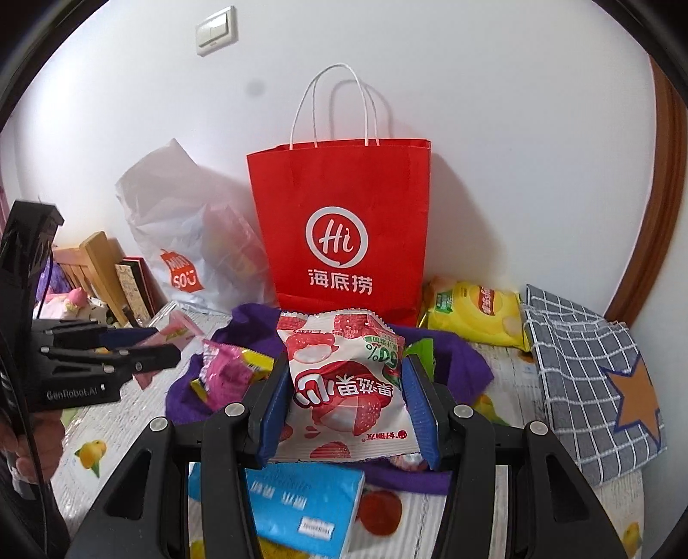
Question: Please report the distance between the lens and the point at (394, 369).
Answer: Roughly 105 millimeters

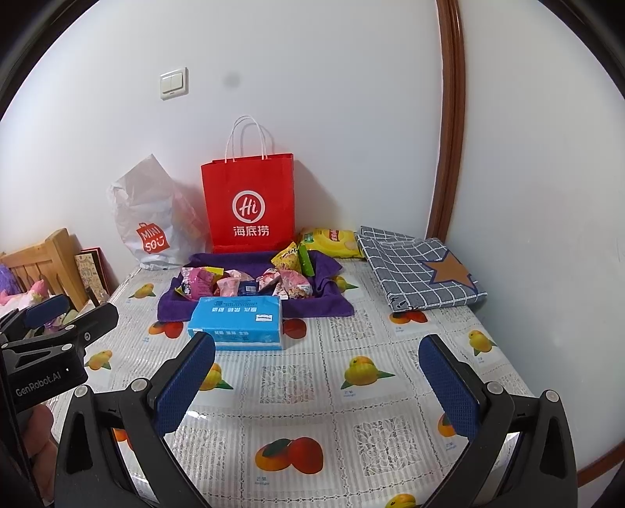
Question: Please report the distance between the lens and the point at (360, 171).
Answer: Roughly 650 millimeters

